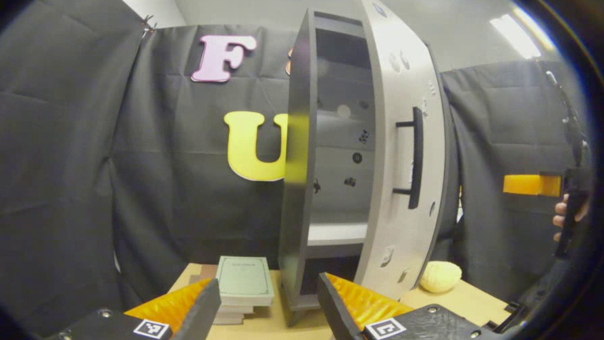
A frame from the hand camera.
Which of the two, pixel <98, 221> or pixel <429, 290>, is further from the camera? Return JSON.
Answer: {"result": "pixel <429, 290>"}
Is pixel <286, 79> farther from the camera than pixel <340, 88>? Return JSON.
Answer: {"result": true}
At what distance from the camera does pixel <283, 147> appear? [metres] Return JSON.
Answer: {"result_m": 0.880}
distance from camera to pixel <191, 57>? [metres] Return JSON.
Answer: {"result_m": 0.823}
what depth is pixel <154, 199> at
[metres] Return JSON.
Answer: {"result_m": 0.724}
